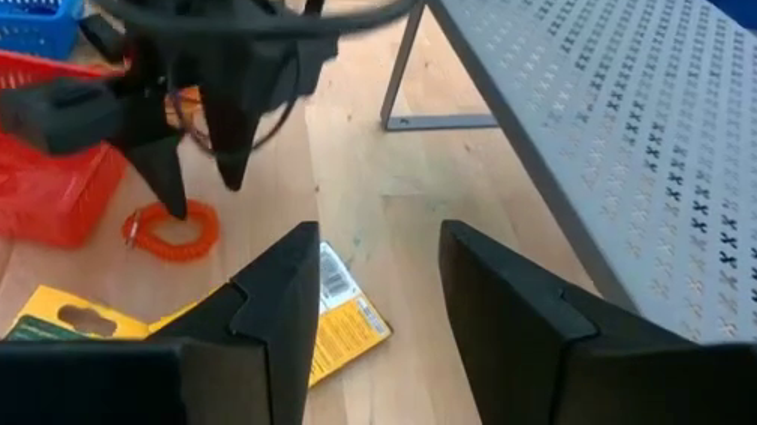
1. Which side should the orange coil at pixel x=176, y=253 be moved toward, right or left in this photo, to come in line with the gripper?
right
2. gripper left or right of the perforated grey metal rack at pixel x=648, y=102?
left
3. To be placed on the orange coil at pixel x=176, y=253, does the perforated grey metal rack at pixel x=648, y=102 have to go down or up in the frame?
down
